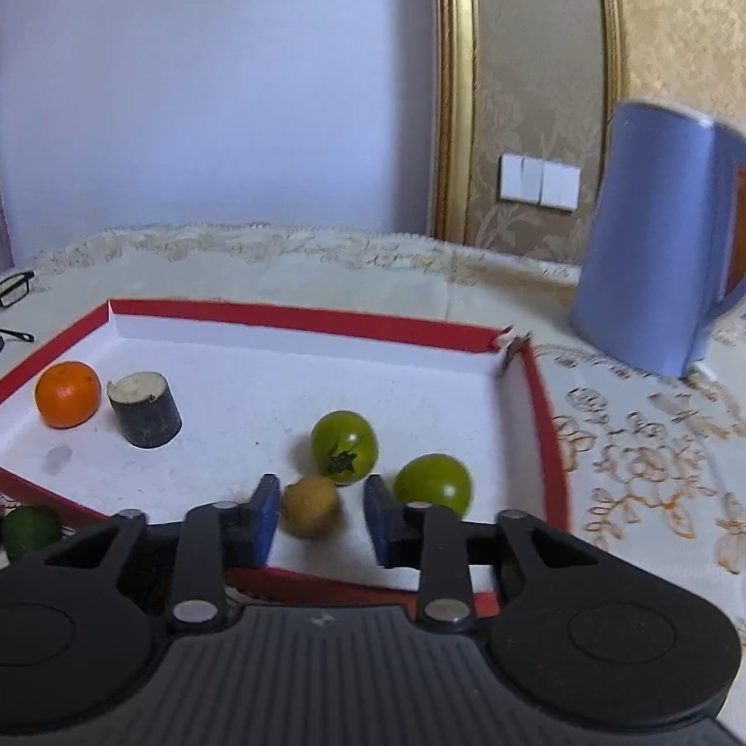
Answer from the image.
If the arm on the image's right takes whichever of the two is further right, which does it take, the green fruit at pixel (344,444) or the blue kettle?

The blue kettle

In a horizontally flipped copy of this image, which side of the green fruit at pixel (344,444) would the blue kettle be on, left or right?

Left

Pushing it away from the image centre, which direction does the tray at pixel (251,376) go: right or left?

Left

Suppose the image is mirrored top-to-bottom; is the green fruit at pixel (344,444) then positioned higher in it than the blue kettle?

Yes

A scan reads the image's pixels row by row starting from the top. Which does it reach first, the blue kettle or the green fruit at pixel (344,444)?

The blue kettle

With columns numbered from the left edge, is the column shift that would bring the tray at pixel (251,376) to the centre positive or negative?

Positive

